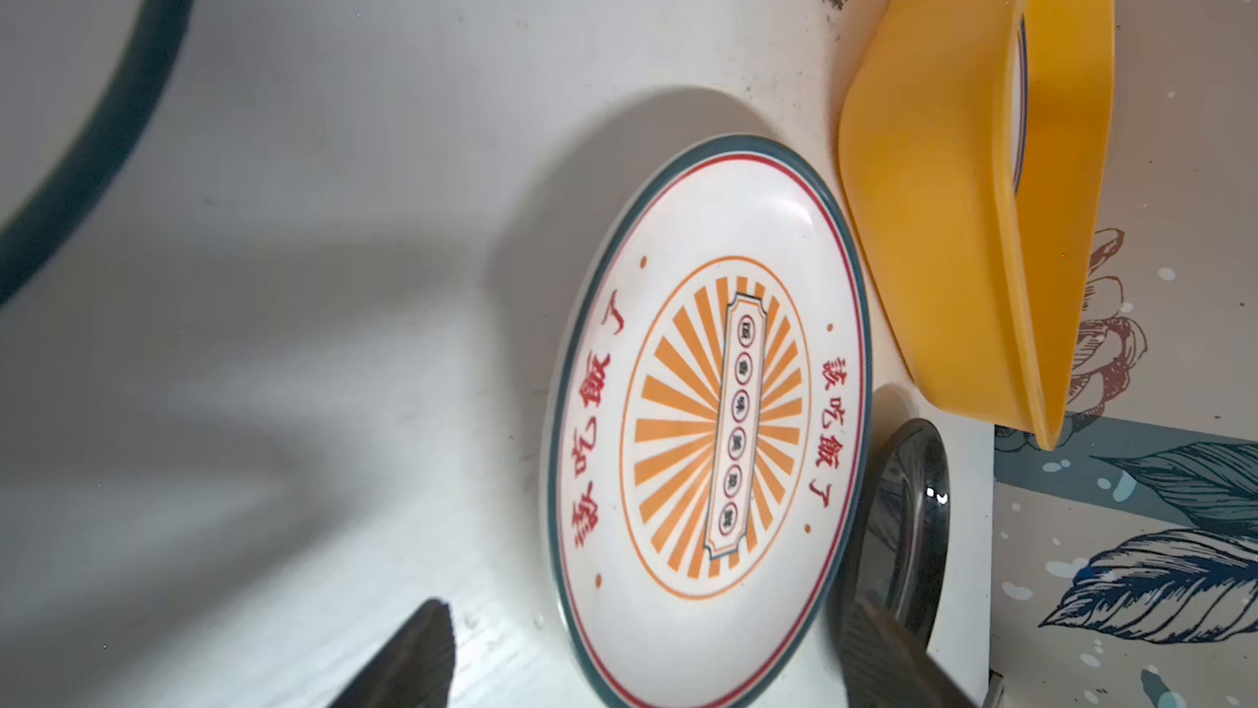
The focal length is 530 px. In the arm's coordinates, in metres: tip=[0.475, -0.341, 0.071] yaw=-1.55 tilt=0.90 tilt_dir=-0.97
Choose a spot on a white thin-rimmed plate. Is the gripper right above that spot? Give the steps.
White thin-rimmed plate: at (708, 420)
Spot straight below the gripper: (483, 539)
Gap right in the image ≈ 0.082 m
Gap up in the image ≈ 0.016 m
Image right, in the arm's axes = (cos(yaw), sin(yaw)) = (cos(-1.55), sin(-1.55)) = (0.021, -1.000)
Image up, in the arm's axes = (-sin(yaw), cos(yaw)) = (1.000, 0.021)
Move = gap right × image right + gap up × image up = 0.082 × (0.021, -1.000) + 0.016 × (1.000, 0.021) = (0.018, -0.082) m
Goal = tip + move = (0.475, -0.341) + (0.018, -0.082) = (0.493, -0.423) m
Length of the move = √(0.018² + (-0.082)²) = 0.084 m
Lined up (within 0.02 m)? 0.084 ≥ 0.02, so no
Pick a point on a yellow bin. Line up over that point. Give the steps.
Yellow bin: at (977, 249)
Spot straight below the gripper: (483, 539)
Gap right in the image ≈ 0.186 m
Gap up in the image ≈ 0.075 m
Image right, in the arm's axes = (cos(yaw), sin(yaw)) = (cos(-1.55), sin(-1.55)) = (0.021, -1.000)
Image up, in the arm's axes = (-sin(yaw), cos(yaw)) = (1.000, 0.021)
Move = gap right × image right + gap up × image up = 0.186 × (0.021, -1.000) + 0.075 × (1.000, 0.021) = (0.079, -0.184) m
Goal = tip + move = (0.475, -0.341) + (0.079, -0.184) = (0.554, -0.525) m
Length of the move = √(0.079² + (-0.184)²) = 0.200 m
Already lined up (within 0.02 m)? 0.200 ≥ 0.02, so no
